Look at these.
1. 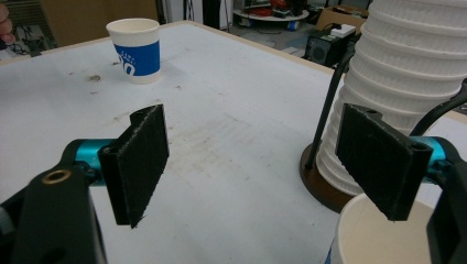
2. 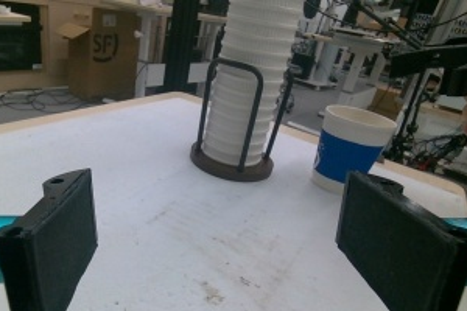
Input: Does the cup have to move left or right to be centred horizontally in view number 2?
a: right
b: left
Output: b
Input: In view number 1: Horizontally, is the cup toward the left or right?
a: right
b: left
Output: b
